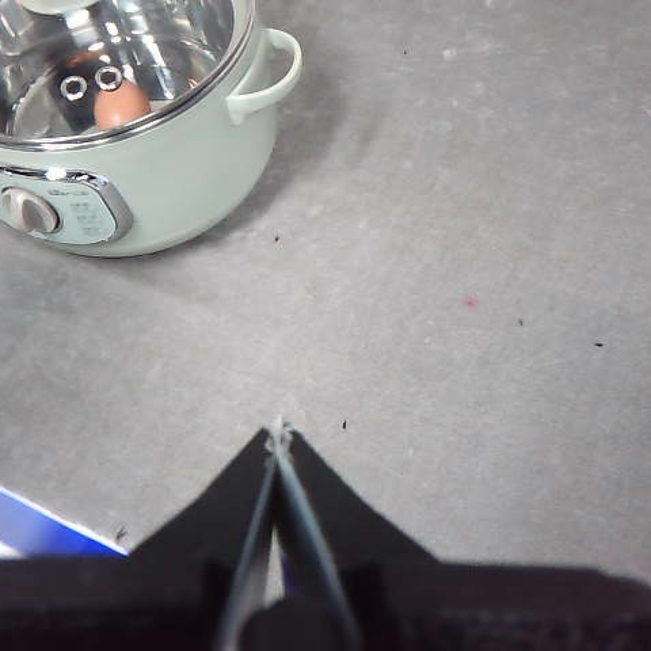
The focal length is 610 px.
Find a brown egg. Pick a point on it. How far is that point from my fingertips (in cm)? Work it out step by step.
Where the fingertips would meet: pixel (288, 470), depth ≈ 12.3 cm
Brown egg: pixel (124, 105), depth ≈ 47.8 cm
Forward = object depth − fingertip depth = 47.8 − 12.3 = 35.5 cm
Right of the fingertips ≈ -12.5 cm
Down from the fingertips ≈ -20.0 cm
Total distance = √(forward² + right² + down²) = √(35.5² + (-12.5)² + (-20.0)²) = 42.6 cm
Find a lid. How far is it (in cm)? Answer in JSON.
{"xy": [69, 73], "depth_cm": 50.2}
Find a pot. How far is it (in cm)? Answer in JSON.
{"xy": [159, 148], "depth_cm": 38.8}
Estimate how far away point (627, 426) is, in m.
0.40
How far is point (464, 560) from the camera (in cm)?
36.8
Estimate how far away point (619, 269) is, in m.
0.45
